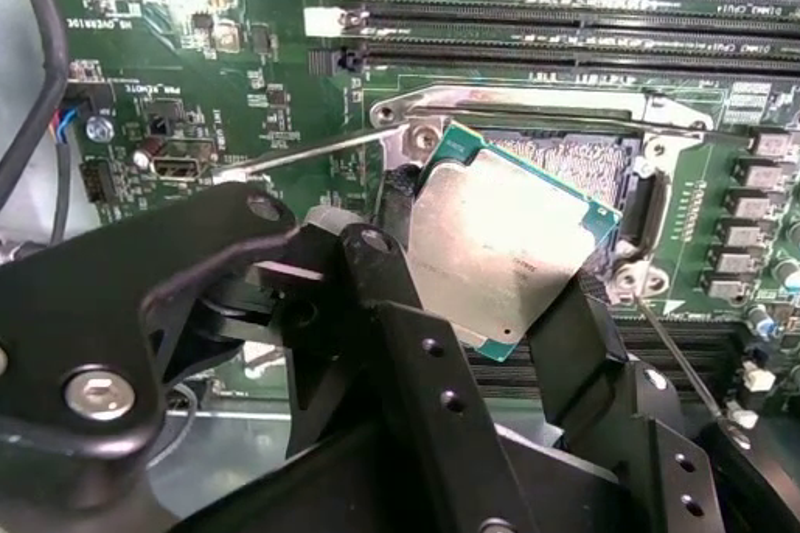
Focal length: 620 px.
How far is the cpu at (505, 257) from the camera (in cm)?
15.6
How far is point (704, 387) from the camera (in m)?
0.219
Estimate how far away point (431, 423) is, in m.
0.076
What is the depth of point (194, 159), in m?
0.182
